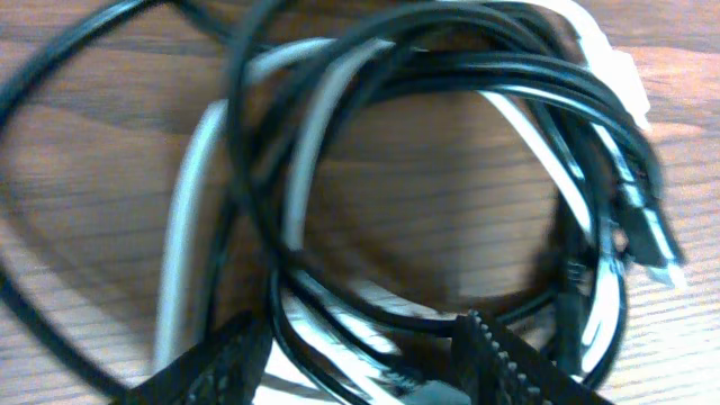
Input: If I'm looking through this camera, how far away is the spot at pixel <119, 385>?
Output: Looks like 0.092 m.
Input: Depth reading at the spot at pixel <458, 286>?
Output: Looks like 0.104 m.
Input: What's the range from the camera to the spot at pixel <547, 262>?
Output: Approximately 0.108 m.
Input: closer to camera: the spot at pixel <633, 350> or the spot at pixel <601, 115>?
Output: Closer: the spot at pixel <601, 115>
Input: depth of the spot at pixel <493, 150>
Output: 0.098 m or so.
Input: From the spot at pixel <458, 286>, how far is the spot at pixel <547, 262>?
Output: I'd say 0.028 m.
